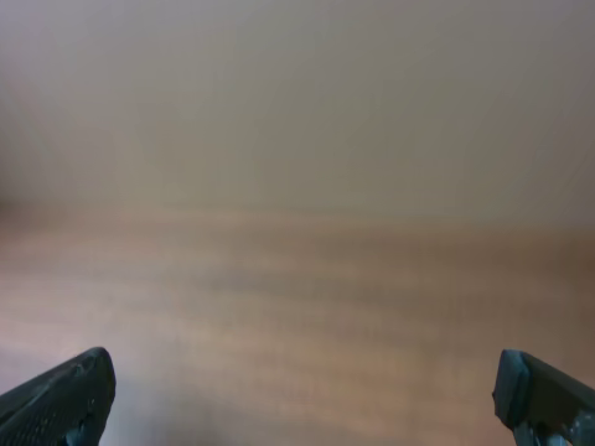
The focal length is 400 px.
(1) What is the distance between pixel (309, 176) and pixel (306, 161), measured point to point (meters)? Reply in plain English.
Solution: ~0.025 m
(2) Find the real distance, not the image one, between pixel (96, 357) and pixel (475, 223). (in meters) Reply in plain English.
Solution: Roughly 0.591 m in a straight line.
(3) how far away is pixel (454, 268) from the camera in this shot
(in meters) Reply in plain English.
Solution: Roughly 0.493 m.
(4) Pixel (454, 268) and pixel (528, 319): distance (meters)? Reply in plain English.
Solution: Roughly 0.113 m in a straight line.
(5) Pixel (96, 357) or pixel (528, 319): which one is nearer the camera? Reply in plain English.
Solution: Pixel (96, 357) is nearer the lens.
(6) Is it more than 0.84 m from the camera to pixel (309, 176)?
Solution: No.
